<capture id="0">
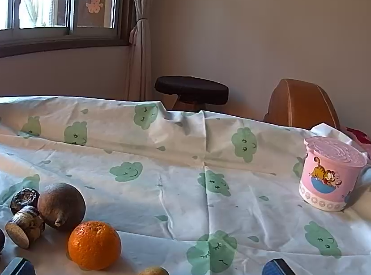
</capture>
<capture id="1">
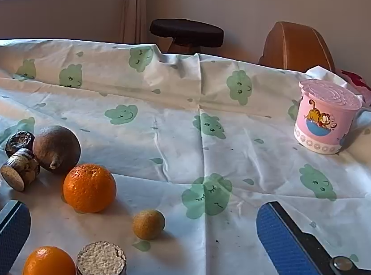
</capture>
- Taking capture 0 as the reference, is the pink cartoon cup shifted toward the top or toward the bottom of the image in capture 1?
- toward the top
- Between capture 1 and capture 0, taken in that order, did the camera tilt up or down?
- up
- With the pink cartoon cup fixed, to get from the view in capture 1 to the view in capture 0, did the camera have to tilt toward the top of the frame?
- yes
